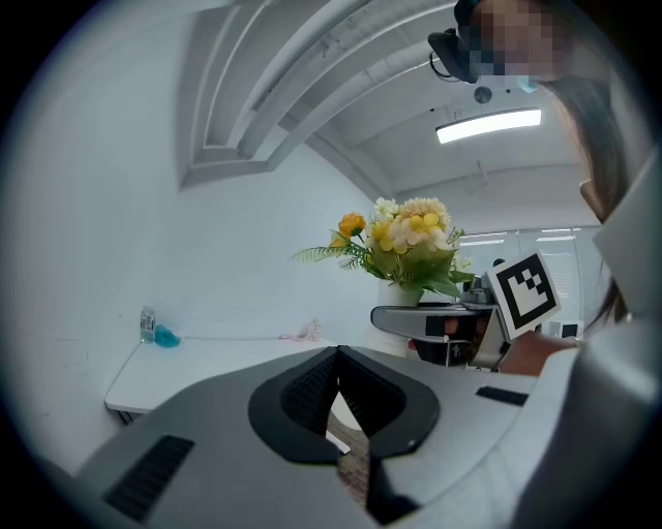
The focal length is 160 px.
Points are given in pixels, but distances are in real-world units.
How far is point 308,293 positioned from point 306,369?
48.36 inches

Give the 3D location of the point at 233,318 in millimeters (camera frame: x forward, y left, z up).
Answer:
(857, 614, -339)

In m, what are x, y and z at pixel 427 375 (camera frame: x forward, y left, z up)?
(0.062, -0.049, -0.057)

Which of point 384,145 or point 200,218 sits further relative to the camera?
point 384,145

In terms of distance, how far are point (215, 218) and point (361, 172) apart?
2.197 meters

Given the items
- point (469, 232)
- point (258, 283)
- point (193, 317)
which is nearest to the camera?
point (193, 317)

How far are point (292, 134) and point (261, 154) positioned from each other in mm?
396

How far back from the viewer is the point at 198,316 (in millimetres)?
716

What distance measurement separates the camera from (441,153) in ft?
6.301

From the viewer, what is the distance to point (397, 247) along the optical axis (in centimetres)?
16.9

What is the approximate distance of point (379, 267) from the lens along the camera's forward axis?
0.628 ft

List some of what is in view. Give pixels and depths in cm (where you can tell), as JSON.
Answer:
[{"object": "flowers", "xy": [409, 239], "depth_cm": 16.1}, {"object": "table", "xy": [197, 362]}]

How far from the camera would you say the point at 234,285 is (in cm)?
88.2

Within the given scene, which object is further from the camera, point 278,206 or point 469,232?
point 469,232

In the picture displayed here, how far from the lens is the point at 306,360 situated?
83 mm

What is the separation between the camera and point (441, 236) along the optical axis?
0.152 m

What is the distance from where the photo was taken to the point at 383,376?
6.4 centimetres

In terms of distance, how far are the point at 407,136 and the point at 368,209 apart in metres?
1.348
